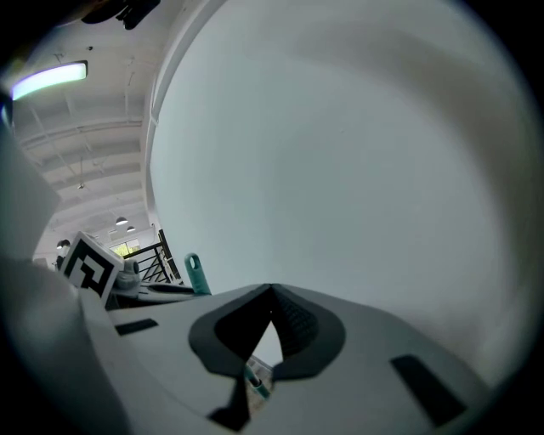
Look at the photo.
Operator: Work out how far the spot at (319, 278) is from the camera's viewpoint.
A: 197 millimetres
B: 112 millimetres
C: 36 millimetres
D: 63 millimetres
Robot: A
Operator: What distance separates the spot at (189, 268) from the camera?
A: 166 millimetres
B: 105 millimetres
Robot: A
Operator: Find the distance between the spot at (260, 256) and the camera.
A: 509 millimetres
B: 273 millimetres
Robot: B
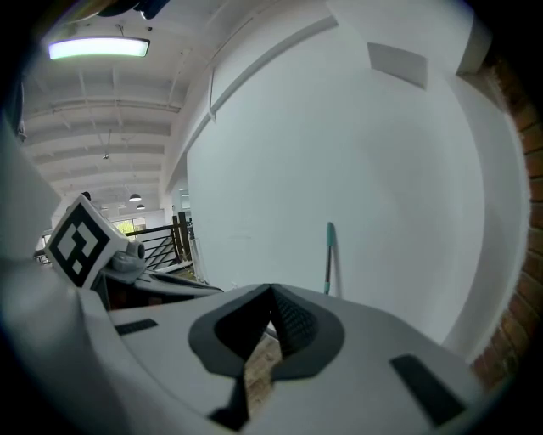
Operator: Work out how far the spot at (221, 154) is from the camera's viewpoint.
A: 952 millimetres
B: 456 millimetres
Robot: A
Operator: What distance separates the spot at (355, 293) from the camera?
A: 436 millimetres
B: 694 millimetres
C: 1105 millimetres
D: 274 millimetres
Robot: A
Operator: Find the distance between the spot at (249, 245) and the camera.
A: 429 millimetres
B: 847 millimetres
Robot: B
